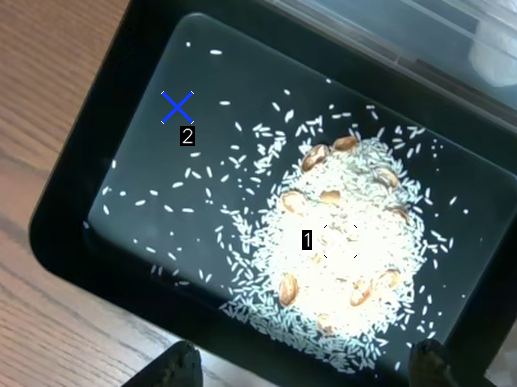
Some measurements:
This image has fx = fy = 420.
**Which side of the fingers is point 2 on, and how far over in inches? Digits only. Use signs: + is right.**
-3.1

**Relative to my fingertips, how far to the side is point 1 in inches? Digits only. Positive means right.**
1.0

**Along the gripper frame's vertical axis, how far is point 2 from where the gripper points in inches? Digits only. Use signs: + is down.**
-0.7

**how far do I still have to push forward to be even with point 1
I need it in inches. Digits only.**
6.3

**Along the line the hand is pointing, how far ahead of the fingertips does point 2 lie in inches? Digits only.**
7.7

